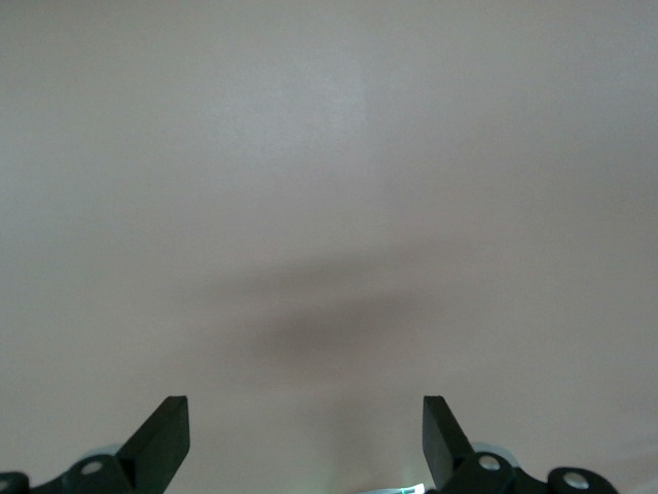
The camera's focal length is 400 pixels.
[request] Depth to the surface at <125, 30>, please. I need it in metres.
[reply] Roughly 0.507 metres
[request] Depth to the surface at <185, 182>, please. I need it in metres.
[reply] Roughly 0.551 metres
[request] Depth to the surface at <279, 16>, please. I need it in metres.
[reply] Roughly 0.511 metres
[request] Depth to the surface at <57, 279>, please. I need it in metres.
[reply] Roughly 0.572 metres
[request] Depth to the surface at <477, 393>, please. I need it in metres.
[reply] Roughly 0.638 metres
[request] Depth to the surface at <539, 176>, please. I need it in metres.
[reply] Roughly 0.568 metres
